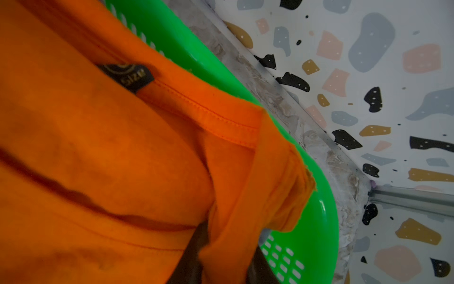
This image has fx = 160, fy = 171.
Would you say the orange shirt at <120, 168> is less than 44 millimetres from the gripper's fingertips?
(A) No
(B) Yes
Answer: A
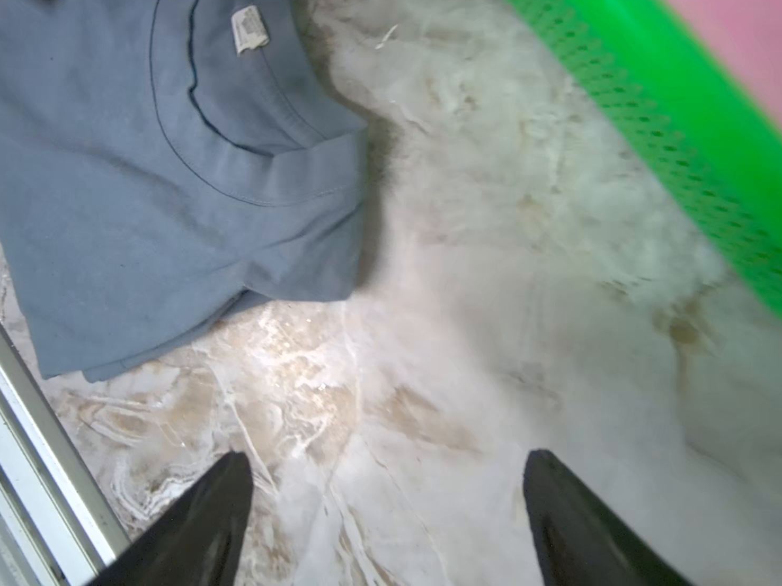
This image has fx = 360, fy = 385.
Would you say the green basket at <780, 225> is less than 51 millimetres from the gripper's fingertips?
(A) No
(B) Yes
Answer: A
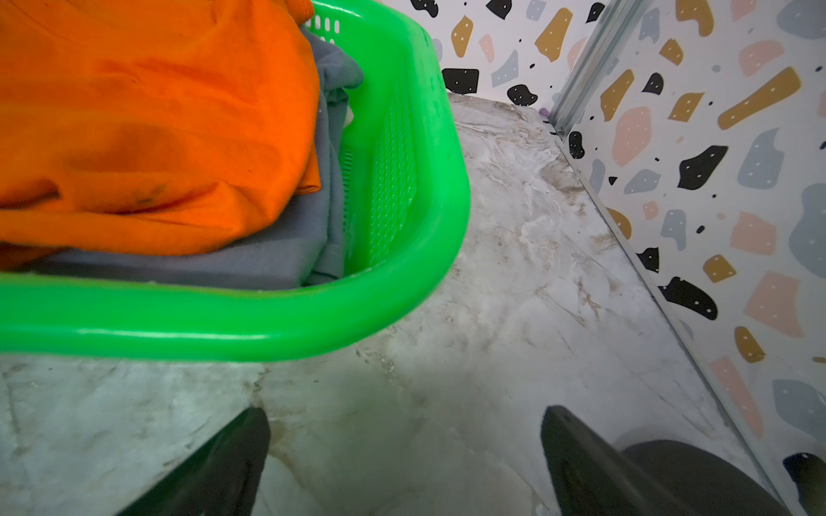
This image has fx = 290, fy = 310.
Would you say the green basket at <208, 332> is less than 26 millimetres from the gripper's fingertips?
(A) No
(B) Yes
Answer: A
